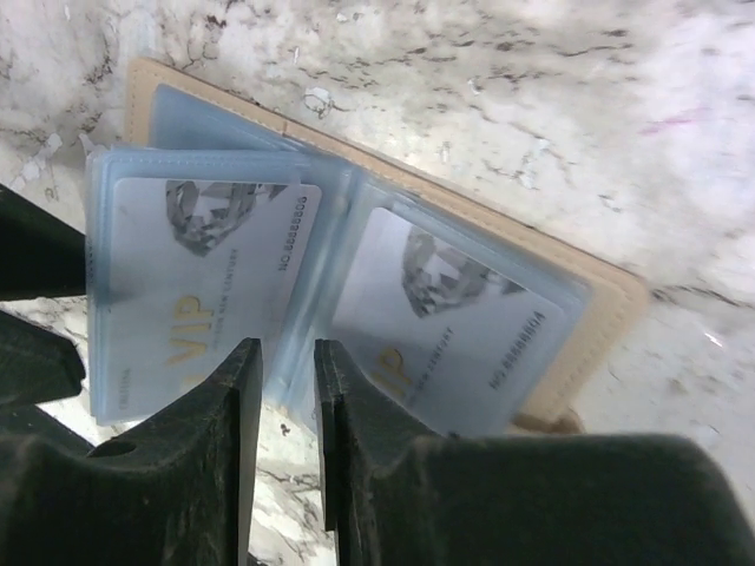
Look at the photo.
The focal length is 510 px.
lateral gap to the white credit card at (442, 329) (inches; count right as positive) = 1.6
